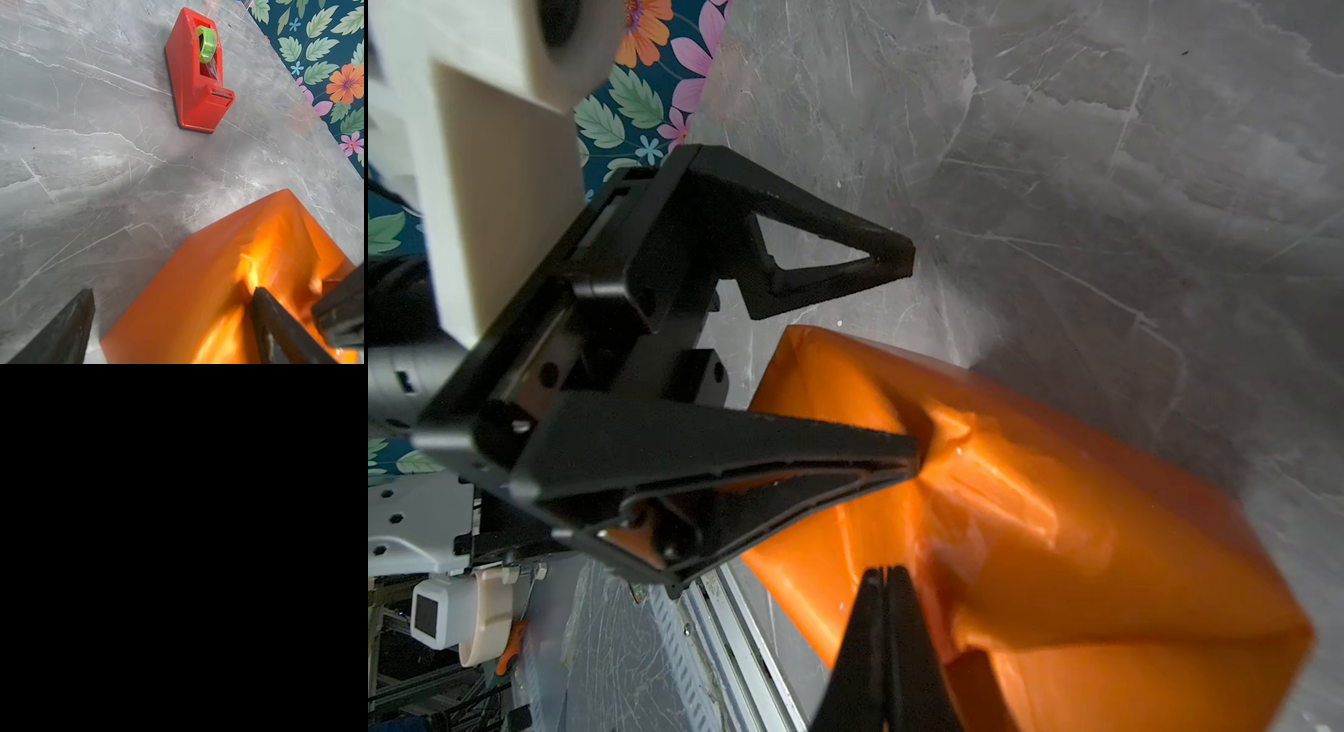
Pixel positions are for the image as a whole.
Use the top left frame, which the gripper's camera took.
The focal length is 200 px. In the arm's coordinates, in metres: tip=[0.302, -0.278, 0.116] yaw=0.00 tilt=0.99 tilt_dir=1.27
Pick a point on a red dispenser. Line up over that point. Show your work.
Red dispenser: at (197, 72)
Going straight down, the gripper lands at: (121, 298)
Offset right in the image ≈ 0.062 m
Offset up in the image ≈ 0.248 m
Image right, in the arm's axes = (cos(yaw), sin(yaw)) = (cos(0.00), sin(0.00)) = (1.000, 0.000)
Image up, in the arm's axes = (-sin(yaw), cos(yaw)) = (0.000, 1.000)
Move = offset right · image right + offset up · image up = 0.062 · (1.000, 0.000) + 0.248 · (0.000, 1.000) = (0.062, 0.248) m
Target = tip + move = (0.302, -0.278) + (0.062, 0.248) = (0.364, -0.030) m
Length of the move = √(0.062² + 0.248²) = 0.256 m
Lined up before the move (within 0.02 m)? 0.256 ≥ 0.02, so no
